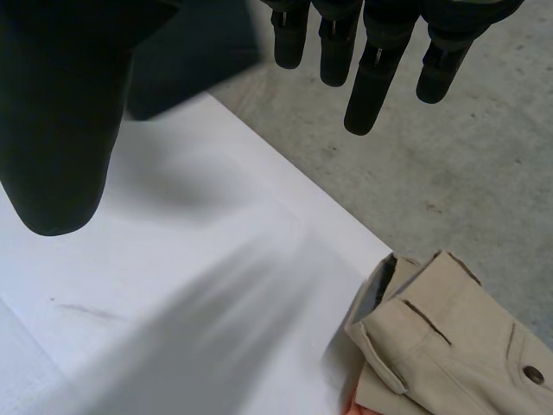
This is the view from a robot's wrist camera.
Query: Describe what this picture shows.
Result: Black robot fingers hang over a white surface with a folded tan garment near its edge, and a grey floor is visible beyond.
Query: Could you check if point column 470, row 182 is closer to the camera than 1.1 meters?
Result: yep
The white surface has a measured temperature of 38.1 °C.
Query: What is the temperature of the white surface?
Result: The white surface is at 38.1 °C.
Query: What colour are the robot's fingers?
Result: Black
Query: From the camera, how far is point column 531, row 155 (m)? A rough figure will do. Answer in a sentence.
Result: Point column 531, row 155 sits about 0.52 meters away.
Query: Can you tell me whether point column 391, row 331 or point column 499, row 134 is closer to the camera? Answer in a sentence.
Result: Point column 391, row 331 is closer to the camera.
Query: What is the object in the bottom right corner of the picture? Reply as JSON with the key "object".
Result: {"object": "folded garment"}
Query: What distance is the grey floor at column 449, row 174 from the camera at (m)? A rough figure will do. Tell me briefly.
Result: 0.58 meters or so.
